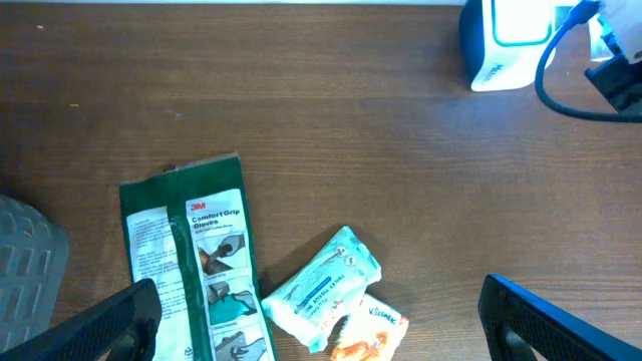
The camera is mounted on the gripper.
Direction to move the gripper sideways, away from the orange packet: left.
The move from the wipes pack @ (319, 296) to the orange packet @ (373, 332) in camera left/right, up/down and forward/back is 54 mm to the right, 39 mm down and 6 mm forward.
